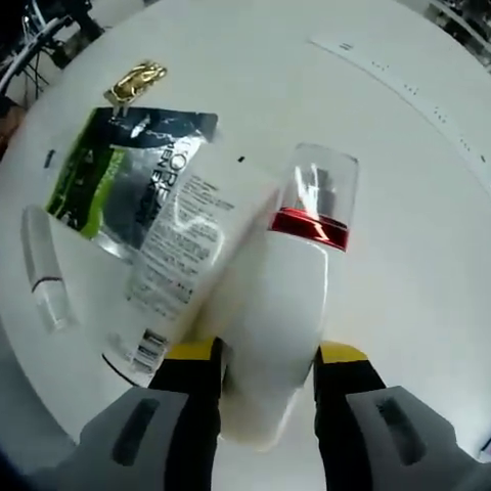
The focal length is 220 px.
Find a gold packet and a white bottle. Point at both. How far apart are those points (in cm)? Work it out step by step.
Gold packet: pixel (137, 84), depth ≈ 14.4 cm
White bottle: pixel (273, 337), depth ≈ 8.6 cm
Gap across the image ≈ 24.4 cm
Depth gap = 14.4 - 8.6 = 5.8 cm
Distance = sqrt(gap across the image^2 + depth gap^2) = sqrt(24.4^2 + 5.8^2) = 25.1 cm
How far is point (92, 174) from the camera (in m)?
0.13
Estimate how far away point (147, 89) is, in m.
0.14
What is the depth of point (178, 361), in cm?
7.5
